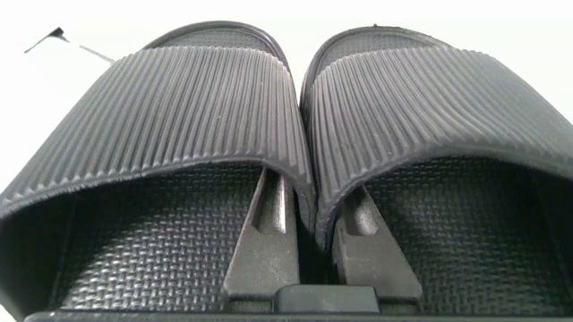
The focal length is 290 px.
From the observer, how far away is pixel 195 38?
137mm
